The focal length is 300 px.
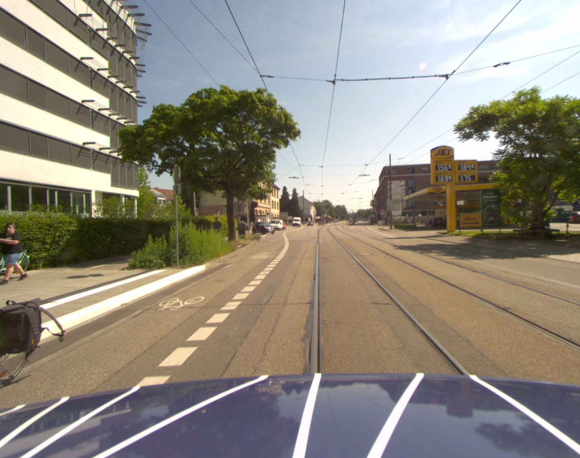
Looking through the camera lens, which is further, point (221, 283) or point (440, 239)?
point (440, 239)

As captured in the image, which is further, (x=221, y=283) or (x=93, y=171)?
(x=93, y=171)

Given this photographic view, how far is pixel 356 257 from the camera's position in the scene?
13.1 meters

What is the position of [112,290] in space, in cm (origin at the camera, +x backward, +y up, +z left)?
(-781, -148, 423)

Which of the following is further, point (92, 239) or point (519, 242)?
point (519, 242)

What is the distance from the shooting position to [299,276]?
358 inches

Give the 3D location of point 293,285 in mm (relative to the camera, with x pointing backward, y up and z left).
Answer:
(-7732, -1438, -155)

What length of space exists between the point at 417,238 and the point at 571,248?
10.8m

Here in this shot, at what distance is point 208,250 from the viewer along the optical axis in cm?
1201

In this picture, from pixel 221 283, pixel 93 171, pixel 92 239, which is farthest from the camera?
pixel 93 171

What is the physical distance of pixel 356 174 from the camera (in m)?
44.1

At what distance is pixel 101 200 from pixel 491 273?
2787cm

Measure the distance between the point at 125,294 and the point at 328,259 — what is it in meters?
7.32

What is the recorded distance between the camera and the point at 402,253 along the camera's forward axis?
13.8 metres

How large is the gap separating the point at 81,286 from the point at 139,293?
2154 mm

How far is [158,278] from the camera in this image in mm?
9232

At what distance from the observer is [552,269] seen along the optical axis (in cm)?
876

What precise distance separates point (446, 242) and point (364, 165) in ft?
24.6

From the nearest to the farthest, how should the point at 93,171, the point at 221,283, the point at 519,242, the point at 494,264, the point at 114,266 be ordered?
the point at 221,283 < the point at 494,264 < the point at 114,266 < the point at 519,242 < the point at 93,171

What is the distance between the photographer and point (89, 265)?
40.7 feet

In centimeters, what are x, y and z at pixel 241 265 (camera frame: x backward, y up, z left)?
(-1232, -142, 183)

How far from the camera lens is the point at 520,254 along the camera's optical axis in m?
12.5

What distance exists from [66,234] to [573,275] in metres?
16.3
